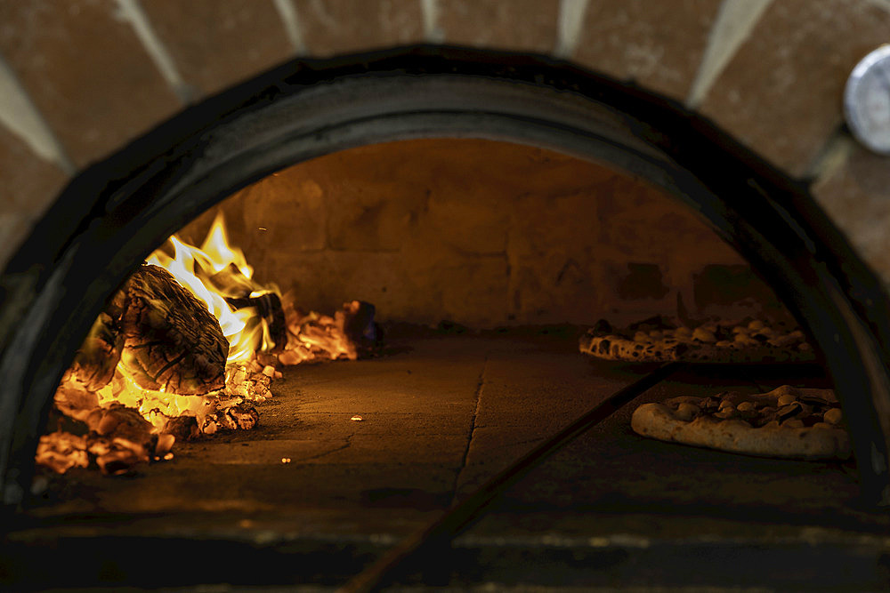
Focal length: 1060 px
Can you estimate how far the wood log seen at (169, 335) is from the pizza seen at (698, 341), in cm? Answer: 69.5
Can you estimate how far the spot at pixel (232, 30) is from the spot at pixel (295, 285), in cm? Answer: 102.3
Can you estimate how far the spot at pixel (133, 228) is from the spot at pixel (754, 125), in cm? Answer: 53.6
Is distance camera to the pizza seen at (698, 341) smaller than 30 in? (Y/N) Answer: N.
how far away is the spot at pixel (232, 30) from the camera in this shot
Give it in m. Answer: 0.835
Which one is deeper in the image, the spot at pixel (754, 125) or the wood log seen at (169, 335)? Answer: wood log seen at (169, 335)
